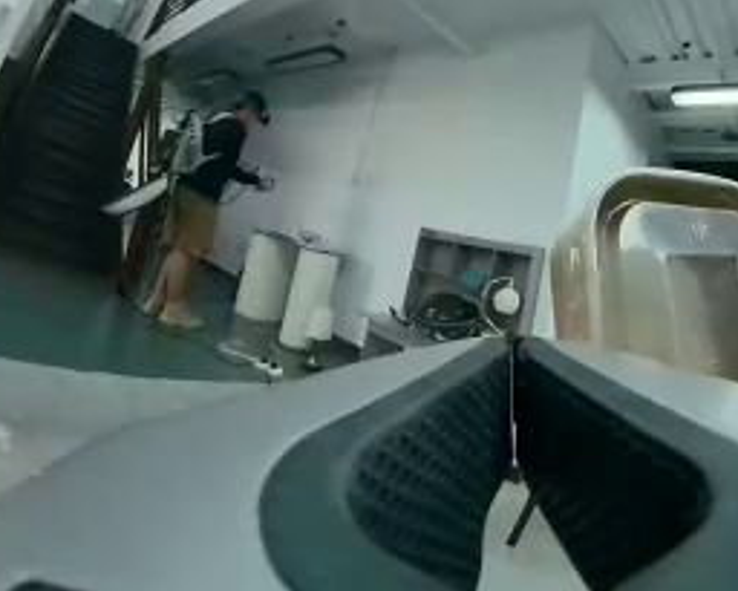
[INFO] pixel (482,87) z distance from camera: 299 cm.
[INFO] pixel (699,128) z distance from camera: 342 cm.
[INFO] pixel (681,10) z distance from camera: 188 cm.
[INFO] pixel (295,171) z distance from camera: 478 cm.
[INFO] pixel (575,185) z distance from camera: 248 cm.
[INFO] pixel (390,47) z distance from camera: 386 cm.
